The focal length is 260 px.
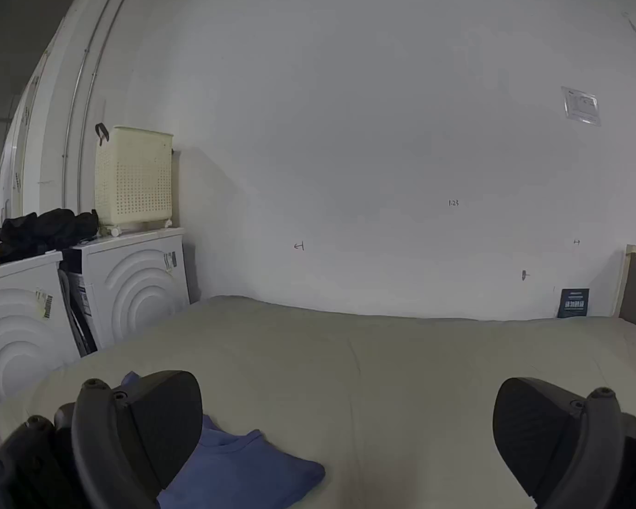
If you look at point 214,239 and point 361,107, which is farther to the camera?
point 214,239

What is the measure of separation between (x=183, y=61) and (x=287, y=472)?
1881 millimetres

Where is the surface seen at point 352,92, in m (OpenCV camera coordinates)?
(0.124, -0.673, 0.947)

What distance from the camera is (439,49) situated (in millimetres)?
796

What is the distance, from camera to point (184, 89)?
120.0 cm

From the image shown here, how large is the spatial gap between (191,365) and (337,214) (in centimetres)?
76.4

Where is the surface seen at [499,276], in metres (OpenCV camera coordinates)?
(0.730, 0.093, 0.892)

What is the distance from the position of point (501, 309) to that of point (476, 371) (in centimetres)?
48.7

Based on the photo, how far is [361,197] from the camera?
3.334 feet

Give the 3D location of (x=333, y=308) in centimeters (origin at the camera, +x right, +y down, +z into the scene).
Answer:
(6.6, 23.7, 112.9)

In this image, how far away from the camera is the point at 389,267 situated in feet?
3.37

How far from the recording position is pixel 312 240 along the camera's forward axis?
43.69 inches

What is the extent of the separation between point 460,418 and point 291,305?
34.85 inches

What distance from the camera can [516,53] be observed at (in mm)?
685

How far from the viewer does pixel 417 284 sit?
1.00 metres

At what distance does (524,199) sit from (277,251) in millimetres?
1084

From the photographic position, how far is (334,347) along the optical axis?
2.539ft

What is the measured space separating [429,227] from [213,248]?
1.03 m

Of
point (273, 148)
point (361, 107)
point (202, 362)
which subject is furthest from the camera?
point (273, 148)

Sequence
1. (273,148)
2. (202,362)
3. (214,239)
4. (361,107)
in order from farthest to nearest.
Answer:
(214,239), (273,148), (361,107), (202,362)

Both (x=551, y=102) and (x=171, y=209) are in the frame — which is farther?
(x=171, y=209)

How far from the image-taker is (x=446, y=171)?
0.90 m

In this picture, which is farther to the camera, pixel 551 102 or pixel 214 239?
pixel 214 239
